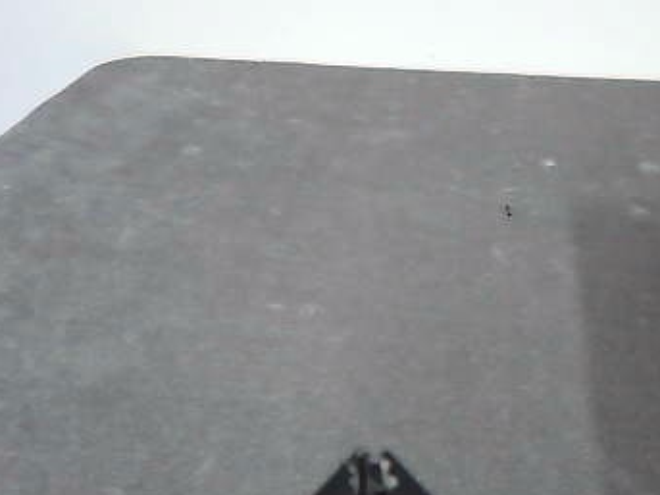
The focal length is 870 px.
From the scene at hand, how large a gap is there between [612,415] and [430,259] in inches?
5.69

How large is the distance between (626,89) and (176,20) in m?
0.381

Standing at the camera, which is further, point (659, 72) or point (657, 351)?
point (659, 72)

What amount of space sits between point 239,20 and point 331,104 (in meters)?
0.140

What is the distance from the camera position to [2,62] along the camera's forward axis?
80.2cm

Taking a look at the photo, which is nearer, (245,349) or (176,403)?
(176,403)

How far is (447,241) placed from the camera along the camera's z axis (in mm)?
470

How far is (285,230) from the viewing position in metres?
0.483

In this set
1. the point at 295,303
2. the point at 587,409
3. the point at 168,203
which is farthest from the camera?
the point at 168,203

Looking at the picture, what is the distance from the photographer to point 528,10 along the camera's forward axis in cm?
72.7

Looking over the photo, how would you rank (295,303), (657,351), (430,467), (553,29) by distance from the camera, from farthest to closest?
1. (553,29)
2. (295,303)
3. (657,351)
4. (430,467)

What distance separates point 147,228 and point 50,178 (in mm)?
98

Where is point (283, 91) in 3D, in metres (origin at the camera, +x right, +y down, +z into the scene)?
(-0.036, -0.124, 0.710)

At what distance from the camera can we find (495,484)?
0.300m

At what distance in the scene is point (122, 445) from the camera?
12.68 inches

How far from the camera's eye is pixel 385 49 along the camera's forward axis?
75.7cm

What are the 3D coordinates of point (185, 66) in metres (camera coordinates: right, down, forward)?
(-0.123, -0.155, 0.772)

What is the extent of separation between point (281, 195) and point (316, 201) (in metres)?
0.023

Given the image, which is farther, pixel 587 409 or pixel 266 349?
pixel 266 349

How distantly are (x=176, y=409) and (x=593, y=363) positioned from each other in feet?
0.574

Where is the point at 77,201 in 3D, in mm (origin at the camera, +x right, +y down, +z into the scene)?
(-145, -26, 516)

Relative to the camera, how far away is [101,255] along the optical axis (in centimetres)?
45.7

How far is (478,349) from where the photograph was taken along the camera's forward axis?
0.377 m
